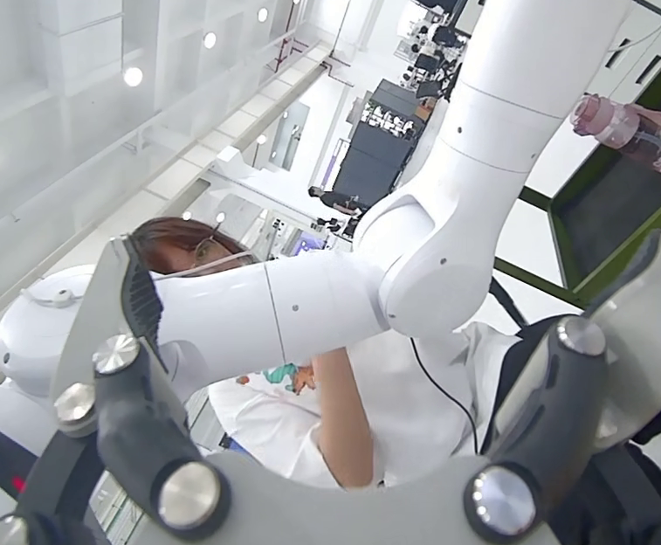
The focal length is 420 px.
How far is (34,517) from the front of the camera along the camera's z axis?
71mm

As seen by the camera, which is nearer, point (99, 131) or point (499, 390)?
point (499, 390)

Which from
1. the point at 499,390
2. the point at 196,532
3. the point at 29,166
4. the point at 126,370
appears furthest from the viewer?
the point at 29,166

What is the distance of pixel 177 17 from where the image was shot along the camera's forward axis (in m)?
4.741

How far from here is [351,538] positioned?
0.060 meters

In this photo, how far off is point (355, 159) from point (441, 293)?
17.716 ft

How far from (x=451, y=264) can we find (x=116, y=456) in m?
0.285

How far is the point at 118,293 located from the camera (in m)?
0.101

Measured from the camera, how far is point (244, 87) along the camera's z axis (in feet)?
20.113

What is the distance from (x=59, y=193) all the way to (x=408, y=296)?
531.7 cm

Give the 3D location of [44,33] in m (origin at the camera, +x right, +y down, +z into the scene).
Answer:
(-2.782, -2.266, 3.758)

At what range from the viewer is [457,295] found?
343mm

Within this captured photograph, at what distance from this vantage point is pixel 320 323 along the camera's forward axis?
0.346 meters

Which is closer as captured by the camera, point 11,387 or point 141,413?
point 141,413

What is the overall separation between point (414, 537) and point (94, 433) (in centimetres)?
6.2

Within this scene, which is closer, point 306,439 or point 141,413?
point 141,413

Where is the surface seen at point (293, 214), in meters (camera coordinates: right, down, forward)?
(-0.564, -0.847, 5.949)

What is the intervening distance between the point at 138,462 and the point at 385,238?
0.300 metres

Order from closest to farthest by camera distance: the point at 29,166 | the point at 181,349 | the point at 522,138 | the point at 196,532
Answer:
the point at 196,532 → the point at 522,138 → the point at 181,349 → the point at 29,166

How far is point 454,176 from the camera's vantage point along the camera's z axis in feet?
0.986

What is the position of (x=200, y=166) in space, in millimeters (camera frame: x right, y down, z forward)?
(-1838, -1479, 5745)

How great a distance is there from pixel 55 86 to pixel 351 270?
4998 mm

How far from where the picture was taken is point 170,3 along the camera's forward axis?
14.887 ft
